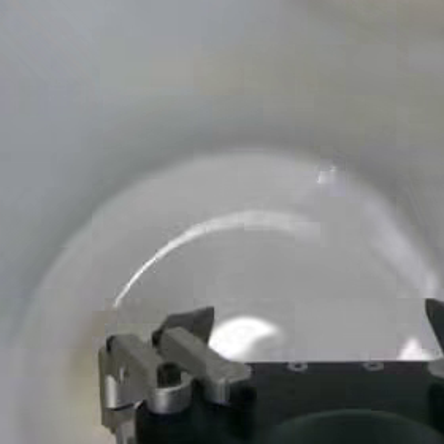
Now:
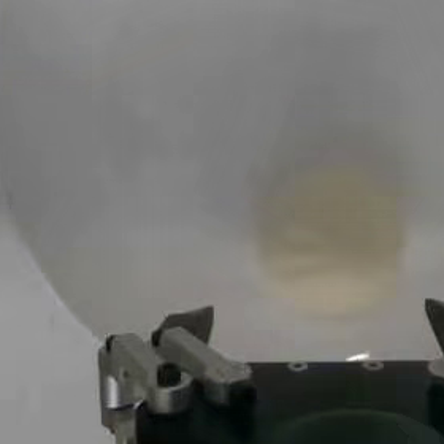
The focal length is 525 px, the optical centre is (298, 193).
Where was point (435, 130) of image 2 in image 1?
hidden
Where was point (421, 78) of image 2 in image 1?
[327, 340]
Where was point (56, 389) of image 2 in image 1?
out of view
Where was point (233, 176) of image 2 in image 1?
hidden
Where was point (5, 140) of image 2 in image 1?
[23, 381]
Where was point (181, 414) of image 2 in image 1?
on the gripper
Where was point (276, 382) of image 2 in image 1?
on the gripper
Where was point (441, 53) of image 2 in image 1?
[344, 322]
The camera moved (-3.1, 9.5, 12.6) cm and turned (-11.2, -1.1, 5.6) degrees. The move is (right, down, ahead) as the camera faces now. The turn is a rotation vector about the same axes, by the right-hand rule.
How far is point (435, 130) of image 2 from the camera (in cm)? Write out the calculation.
In image 1: hidden, so can't triangulate
Depth by eye ≈ 30.0 cm
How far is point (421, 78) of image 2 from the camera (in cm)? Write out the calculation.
In image 1: (327, 340)
Lens distortion: small
Without the rotation = (327, 340) rotated by (11.2, 1.1, -5.6) degrees = (345, 230)
Disparity in y = 230 − 78 = 152 px
Pixels from centre = 230 − 193 = 37 px
Depth = (focal length × move down − pixels from centre × move ahead) ÷ disparity = (525 × 9.5 − 37 × 12.6) ÷ 152 = (4987.5 − 466.2) ÷ 152 = 4521.3 ÷ 152 = 29.7 cm
